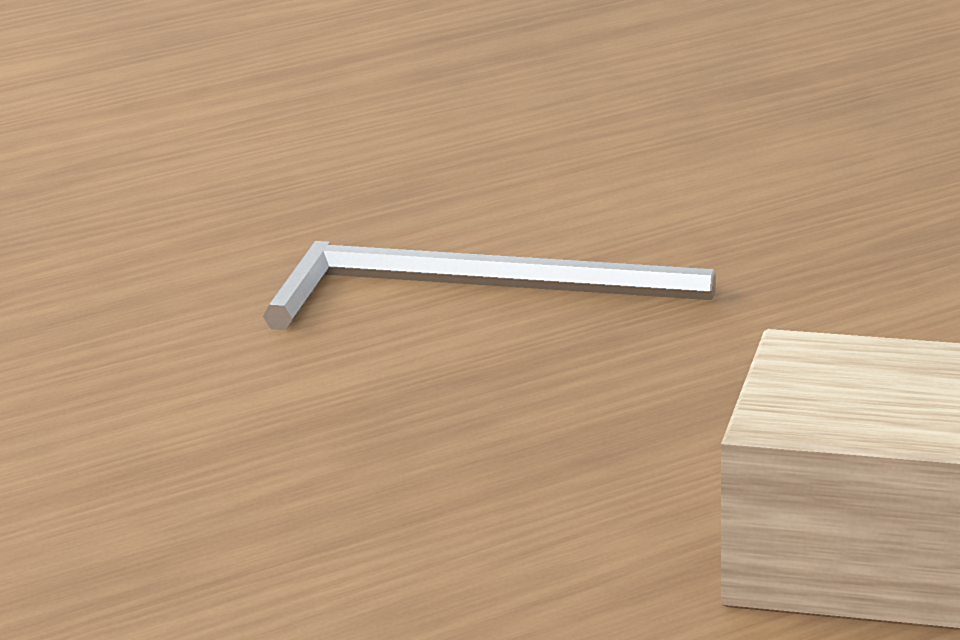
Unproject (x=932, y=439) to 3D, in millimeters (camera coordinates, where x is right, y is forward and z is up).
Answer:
(73, 459, -19)

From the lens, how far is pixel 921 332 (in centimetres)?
57.0

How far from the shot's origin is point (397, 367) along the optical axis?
56.4 centimetres

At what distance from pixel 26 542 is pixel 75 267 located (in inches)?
4.76

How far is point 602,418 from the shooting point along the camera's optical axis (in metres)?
0.54

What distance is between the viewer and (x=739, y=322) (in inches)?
22.71

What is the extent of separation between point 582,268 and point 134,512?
12.3cm

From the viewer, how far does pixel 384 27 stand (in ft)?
2.46

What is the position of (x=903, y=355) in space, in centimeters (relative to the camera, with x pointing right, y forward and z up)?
(7.2, 48.7, -0.6)

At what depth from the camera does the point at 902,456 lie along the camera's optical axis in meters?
0.46

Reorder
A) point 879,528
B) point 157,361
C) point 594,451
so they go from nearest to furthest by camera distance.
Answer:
point 879,528 < point 594,451 < point 157,361

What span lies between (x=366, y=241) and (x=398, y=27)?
5.57 inches

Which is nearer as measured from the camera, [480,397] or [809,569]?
[809,569]

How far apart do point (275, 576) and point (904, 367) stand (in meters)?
0.11

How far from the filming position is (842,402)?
1.549ft

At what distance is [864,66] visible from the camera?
710mm

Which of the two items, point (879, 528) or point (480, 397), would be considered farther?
point (480, 397)

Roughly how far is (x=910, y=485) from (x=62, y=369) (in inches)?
7.46

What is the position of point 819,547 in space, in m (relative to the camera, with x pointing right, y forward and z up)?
(0.055, 0.466, -0.037)

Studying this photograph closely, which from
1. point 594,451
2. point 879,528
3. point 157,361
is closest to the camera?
point 879,528

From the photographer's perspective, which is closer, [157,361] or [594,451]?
[594,451]

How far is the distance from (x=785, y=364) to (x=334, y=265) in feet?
0.47

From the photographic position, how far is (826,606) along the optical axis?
1.543ft
